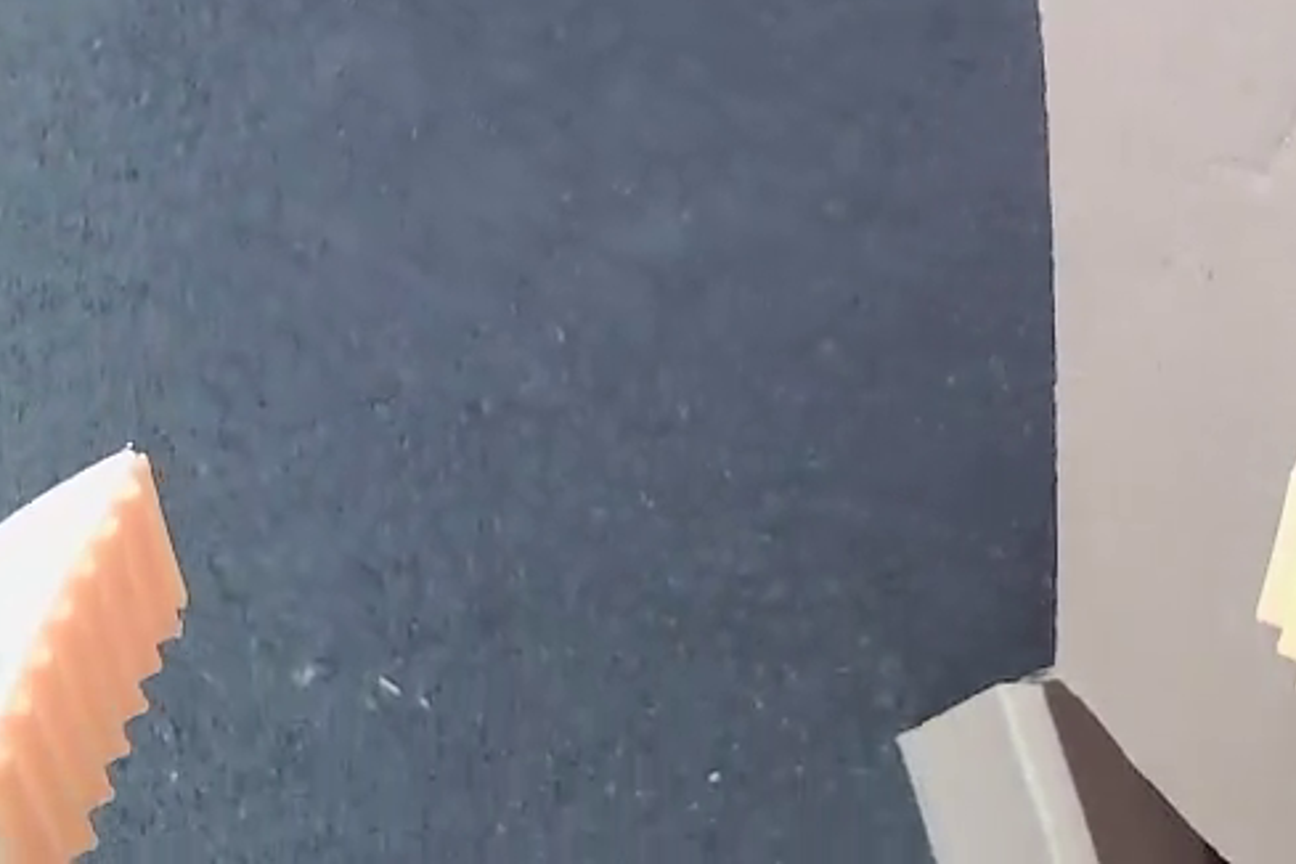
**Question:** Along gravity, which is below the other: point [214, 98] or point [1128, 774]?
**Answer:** Point [214, 98] is lower.

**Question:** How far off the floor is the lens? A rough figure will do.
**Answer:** The camera is at 27 cm.

